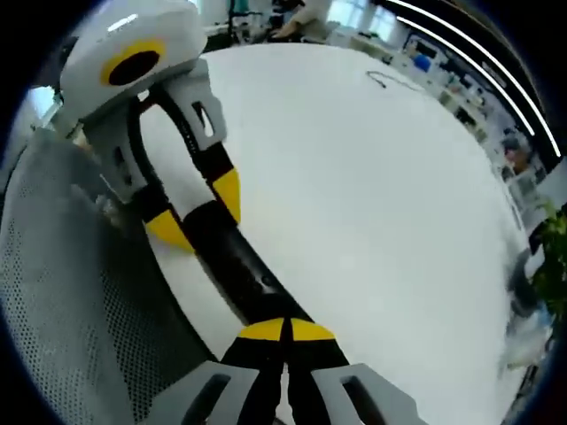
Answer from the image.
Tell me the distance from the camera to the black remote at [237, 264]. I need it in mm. Depth: 138 mm.
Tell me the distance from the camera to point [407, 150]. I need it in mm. Depth: 246 mm.
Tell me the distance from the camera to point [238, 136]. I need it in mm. Depth: 209 mm.
